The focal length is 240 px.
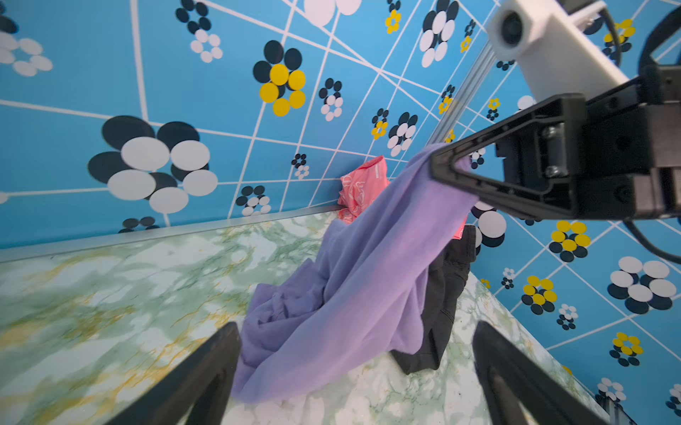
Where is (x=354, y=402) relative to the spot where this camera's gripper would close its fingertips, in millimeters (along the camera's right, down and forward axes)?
(0, 230, 254)

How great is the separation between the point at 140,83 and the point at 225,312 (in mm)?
319

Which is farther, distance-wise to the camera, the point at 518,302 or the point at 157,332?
the point at 518,302

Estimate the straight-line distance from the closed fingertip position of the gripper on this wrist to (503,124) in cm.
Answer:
13.5

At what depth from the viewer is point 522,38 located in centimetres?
15.9

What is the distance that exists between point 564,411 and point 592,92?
0.565ft

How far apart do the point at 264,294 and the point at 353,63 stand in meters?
0.43

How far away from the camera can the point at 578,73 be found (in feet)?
0.49

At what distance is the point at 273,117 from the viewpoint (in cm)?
44.7

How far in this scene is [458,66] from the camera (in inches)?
26.23

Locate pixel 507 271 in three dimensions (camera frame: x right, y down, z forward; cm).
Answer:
(45.4, 20.7, 70.9)

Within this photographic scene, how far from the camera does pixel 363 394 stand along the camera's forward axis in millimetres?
360

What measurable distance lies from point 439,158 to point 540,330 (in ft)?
2.58

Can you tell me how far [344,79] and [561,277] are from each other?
2.365 feet

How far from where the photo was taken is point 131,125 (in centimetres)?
33.0

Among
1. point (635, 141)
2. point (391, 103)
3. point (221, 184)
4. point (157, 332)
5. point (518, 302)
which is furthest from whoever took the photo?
point (518, 302)

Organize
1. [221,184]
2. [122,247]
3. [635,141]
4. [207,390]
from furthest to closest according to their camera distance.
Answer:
[221,184] → [122,247] → [635,141] → [207,390]

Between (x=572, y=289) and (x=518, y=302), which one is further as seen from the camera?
(x=518, y=302)

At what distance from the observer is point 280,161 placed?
20.33 inches

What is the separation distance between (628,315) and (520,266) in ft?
0.72

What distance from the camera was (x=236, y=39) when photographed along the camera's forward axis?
34.1 cm

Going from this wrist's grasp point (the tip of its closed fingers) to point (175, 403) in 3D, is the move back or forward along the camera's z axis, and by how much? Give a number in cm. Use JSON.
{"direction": "back", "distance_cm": 2.9}

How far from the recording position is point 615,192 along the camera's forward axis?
0.391 ft

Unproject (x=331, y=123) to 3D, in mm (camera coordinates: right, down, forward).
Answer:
(-52, -158, 538)

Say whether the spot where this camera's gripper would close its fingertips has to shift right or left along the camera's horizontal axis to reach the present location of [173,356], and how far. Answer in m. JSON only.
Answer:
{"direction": "left", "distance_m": 0.228}

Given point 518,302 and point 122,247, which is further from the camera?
point 518,302

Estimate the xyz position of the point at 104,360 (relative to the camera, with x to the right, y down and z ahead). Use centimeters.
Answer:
(-28.8, 17.5, 27.4)
